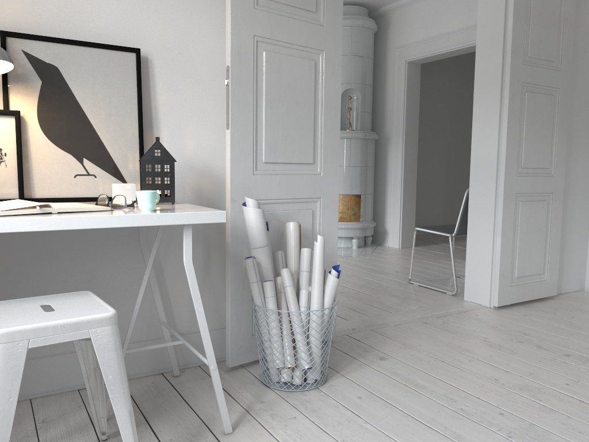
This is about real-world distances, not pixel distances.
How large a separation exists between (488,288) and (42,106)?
2.86 m

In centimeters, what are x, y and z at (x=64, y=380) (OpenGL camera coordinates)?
(-94, -66, -208)

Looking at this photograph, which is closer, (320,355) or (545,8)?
(320,355)

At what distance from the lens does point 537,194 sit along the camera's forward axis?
3.49 m

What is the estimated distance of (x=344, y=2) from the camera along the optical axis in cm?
575

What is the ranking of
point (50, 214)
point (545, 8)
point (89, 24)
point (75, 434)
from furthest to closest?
1. point (545, 8)
2. point (89, 24)
3. point (75, 434)
4. point (50, 214)

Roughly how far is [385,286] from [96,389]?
272 centimetres

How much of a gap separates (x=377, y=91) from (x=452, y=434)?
16.4 ft

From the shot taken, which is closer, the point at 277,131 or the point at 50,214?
the point at 50,214

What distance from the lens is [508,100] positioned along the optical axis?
10.6 feet

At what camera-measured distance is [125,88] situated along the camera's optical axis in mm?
2044

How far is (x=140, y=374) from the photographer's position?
2232 mm

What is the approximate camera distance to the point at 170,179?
6.20ft

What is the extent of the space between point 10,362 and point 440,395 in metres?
1.60

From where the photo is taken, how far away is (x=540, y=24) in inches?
131

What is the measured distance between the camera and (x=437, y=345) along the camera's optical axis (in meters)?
2.68

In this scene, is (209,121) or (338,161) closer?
(209,121)

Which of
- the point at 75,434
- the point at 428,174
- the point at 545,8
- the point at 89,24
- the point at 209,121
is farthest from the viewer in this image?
the point at 428,174

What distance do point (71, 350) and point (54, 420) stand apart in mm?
312

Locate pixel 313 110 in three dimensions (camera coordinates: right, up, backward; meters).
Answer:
(0.09, 0.53, -2.48)

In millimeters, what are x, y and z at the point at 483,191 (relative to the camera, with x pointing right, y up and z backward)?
(1276, 188, -3444)

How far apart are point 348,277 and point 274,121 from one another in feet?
7.49

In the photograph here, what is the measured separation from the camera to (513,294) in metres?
3.45
